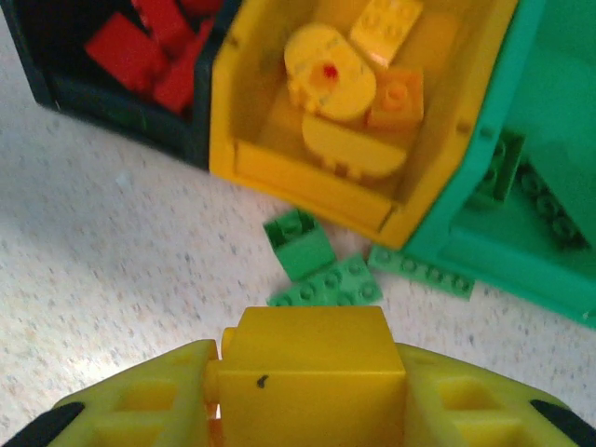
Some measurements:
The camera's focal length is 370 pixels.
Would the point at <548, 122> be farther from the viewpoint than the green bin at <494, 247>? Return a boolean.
true
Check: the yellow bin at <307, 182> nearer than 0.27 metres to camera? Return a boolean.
true
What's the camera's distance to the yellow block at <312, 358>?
75 millimetres
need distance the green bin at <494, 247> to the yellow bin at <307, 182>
104 millimetres
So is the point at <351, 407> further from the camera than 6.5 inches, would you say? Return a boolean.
false
